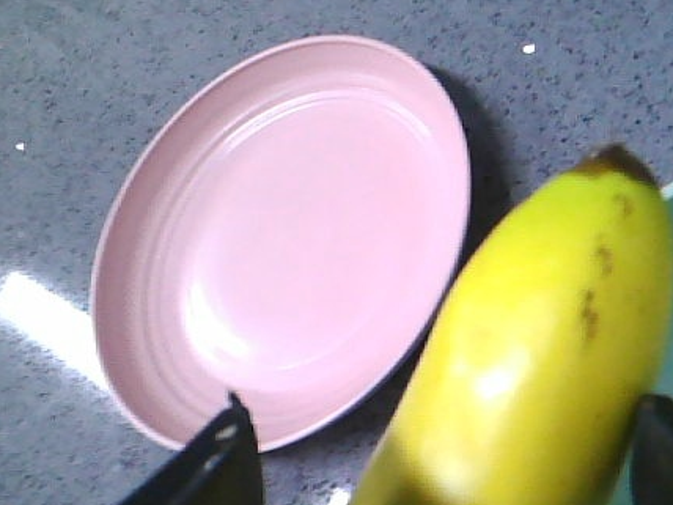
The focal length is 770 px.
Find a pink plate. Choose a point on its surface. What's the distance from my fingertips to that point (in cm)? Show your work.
Where the fingertips would meet: pixel (435, 457), depth ≈ 11.7 cm
Pink plate: pixel (283, 239), depth ≈ 36.7 cm
Ahead = object depth - fingertip depth = 36.7 - 11.7 = 25.0 cm
Right of the fingertips ≈ -7.1 cm
Down from the fingertips ≈ -3.6 cm
Total distance = √(ahead² + right² + down²) = √(25.0² + (-7.1)² + (-3.6)²) = 26.2 cm
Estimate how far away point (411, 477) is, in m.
0.113
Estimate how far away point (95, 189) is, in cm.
44.9
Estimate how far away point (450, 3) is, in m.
0.387
